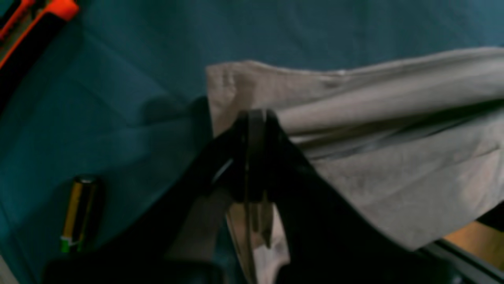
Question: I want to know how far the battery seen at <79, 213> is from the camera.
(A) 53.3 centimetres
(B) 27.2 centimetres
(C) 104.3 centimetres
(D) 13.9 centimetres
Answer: (D) 13.9 centimetres

